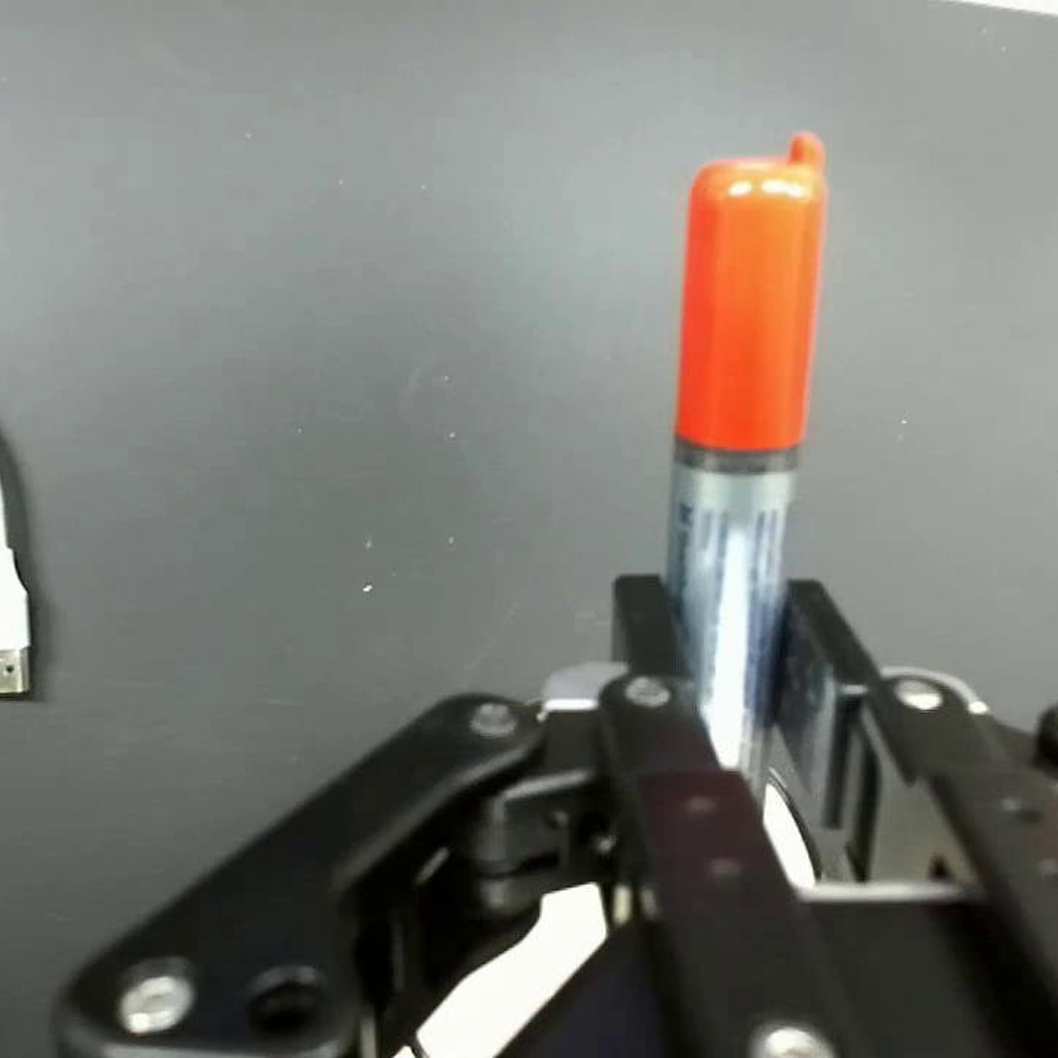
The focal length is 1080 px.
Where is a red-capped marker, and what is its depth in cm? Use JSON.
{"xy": [758, 196], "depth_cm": 13.6}
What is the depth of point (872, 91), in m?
0.359
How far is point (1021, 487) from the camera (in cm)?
34.6
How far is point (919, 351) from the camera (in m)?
0.348
